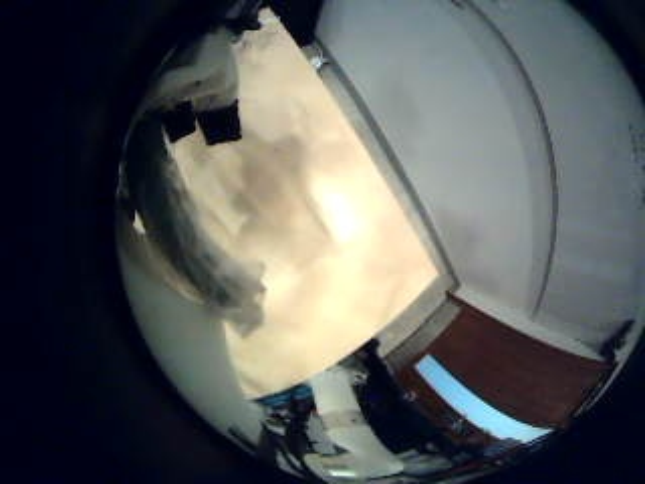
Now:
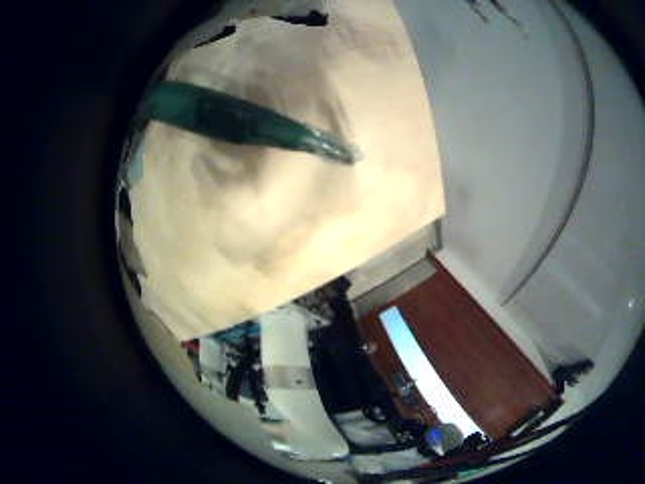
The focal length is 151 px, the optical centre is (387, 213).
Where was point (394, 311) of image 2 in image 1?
[427, 359]
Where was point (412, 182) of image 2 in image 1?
[407, 265]
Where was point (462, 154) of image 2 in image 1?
[450, 201]
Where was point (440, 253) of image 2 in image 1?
[459, 290]
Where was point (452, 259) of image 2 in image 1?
[473, 293]
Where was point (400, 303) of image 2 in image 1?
[432, 350]
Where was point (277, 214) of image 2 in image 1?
[328, 306]
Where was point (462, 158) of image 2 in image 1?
[451, 204]
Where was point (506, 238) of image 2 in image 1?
[513, 260]
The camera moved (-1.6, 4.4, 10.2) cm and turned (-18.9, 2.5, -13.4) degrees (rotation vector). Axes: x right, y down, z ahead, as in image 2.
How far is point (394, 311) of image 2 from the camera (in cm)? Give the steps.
Match in image 1: (427, 359)
Lens distortion: too large to triangulate
Depth ≈ 126.3 cm
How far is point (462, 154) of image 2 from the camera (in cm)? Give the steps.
Match in image 1: (450, 201)
Lens distortion: too large to triangulate
Depth ≈ 68.2 cm
